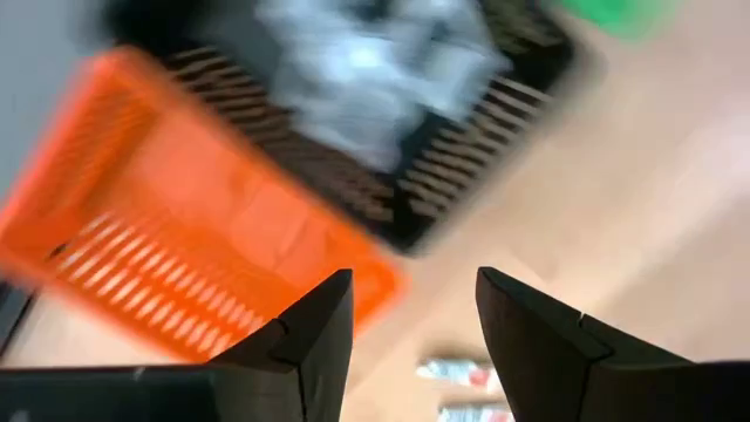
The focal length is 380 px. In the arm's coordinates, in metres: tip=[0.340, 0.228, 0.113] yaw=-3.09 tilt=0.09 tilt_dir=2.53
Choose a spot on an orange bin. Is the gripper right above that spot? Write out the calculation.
Orange bin: pixel (159, 223)
Going straight down, the gripper lands at: (384, 177)
Error right in the picture ≈ -0.128 m
Error up in the picture ≈ -0.028 m
Picture right, in the arm's axes = (cos(yaw), sin(yaw)) = (cos(-3.09), sin(-3.09)) = (-0.999, -0.052)
Picture up, in the arm's axes = (-sin(yaw), cos(yaw)) = (0.052, -0.999)
Move = error right × picture right + error up × picture up = -0.128 × (-0.999, -0.052) + (-0.028) × (0.052, -0.999) = (0.126, 0.035) m
New position = tip + move = (0.340, 0.228) + (0.126, 0.035) = (0.466, 0.263) m
Length of the move = √(0.126² + 0.035²) = 0.131 m
Lined up (within 0.02 m)? 0.131 ≥ 0.02, so no
